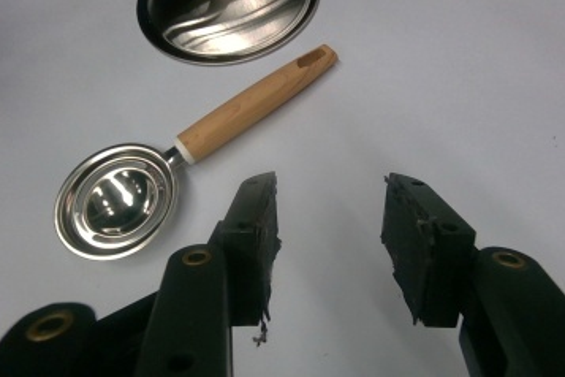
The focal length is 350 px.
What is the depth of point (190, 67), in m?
0.25
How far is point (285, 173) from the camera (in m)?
0.21
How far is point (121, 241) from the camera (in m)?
0.19
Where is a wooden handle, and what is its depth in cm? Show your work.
Pixel: (223, 124)
Endpoints: (180, 152), (333, 50)
Size in the image = sqrt((333 - 180)^2 + (152 - 50)^2) = 184 px
Physical size: about 12.0 cm
Depth = focal length * physical size / size in the image = 350 * 12.0 / 184 = 22.8 cm
